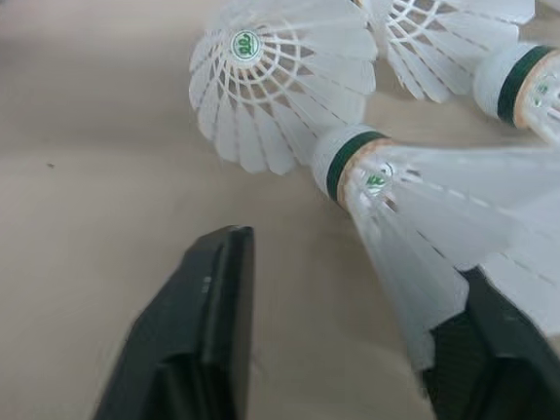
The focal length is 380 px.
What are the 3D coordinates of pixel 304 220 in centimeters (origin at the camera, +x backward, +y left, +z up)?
(-12.3, -0.8, -0.3)

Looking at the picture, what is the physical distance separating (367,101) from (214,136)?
0.062 metres

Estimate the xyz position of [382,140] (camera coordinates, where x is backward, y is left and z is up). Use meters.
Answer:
(-0.110, -0.030, 0.020)

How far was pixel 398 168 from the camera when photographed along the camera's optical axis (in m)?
0.098

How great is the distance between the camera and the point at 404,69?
0.145 m

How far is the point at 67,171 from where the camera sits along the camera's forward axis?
0.513 ft

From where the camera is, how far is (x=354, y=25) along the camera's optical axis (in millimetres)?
140

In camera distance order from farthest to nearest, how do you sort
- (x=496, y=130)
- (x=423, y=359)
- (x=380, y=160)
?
(x=496, y=130) → (x=380, y=160) → (x=423, y=359)

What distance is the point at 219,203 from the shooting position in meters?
0.134

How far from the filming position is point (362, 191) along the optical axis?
0.330 feet

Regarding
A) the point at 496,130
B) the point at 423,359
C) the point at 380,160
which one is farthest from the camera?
the point at 496,130

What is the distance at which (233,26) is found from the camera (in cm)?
14.7

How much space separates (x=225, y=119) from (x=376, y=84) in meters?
0.063

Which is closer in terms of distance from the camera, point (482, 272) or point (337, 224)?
point (482, 272)

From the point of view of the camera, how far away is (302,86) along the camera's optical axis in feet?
0.486

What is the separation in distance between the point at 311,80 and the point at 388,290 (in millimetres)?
97

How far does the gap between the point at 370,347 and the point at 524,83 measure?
100 millimetres

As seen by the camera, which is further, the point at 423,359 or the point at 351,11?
the point at 351,11

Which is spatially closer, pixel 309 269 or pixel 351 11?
pixel 309 269

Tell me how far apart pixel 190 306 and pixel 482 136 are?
0.116m

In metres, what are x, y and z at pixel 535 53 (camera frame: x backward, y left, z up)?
(-0.123, -0.085, 0.052)

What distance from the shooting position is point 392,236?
0.267 ft

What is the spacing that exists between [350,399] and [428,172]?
0.179 ft
